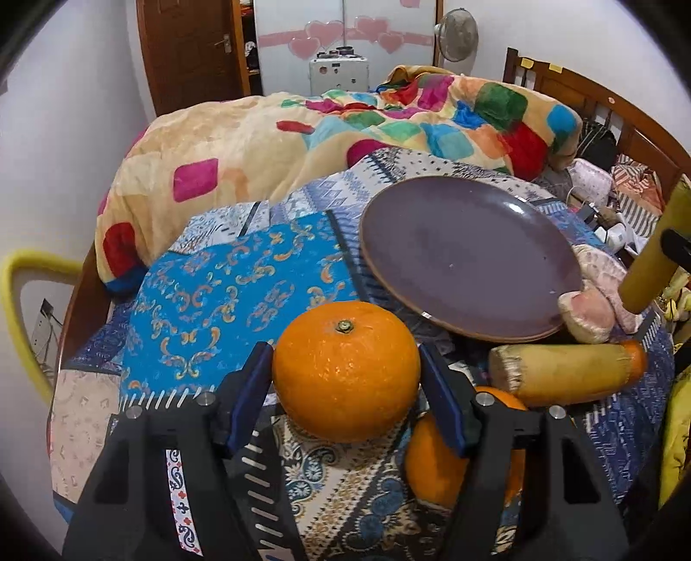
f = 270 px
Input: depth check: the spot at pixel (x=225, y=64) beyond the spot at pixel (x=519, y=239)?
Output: yes
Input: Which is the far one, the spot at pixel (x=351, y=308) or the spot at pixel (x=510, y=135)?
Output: spot at pixel (x=510, y=135)
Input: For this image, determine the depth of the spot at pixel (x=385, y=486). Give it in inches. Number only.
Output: 4.0
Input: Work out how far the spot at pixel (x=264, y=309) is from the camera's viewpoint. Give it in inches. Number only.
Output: 7.1
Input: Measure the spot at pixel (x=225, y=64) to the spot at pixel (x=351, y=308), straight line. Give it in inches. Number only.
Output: 102.1
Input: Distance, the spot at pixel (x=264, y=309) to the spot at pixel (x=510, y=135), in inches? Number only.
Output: 27.5
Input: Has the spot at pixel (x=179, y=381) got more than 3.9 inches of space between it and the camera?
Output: yes
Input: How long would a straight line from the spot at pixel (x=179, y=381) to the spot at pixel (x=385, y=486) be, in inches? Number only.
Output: 5.6
